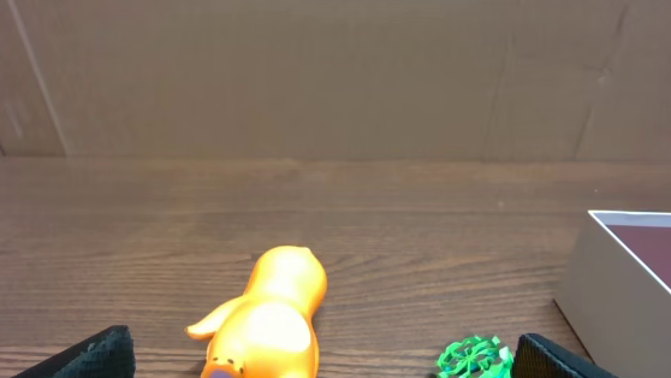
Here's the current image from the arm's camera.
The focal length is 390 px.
In the tool frame, the orange toy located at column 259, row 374's up/down displacement from the approach line is 10.7 cm down.
Centering the tool tip on the orange toy calls for a sideways translation of 3.7 cm to the left.
The gripper's remaining advance to be level with the orange toy is 8.4 cm.
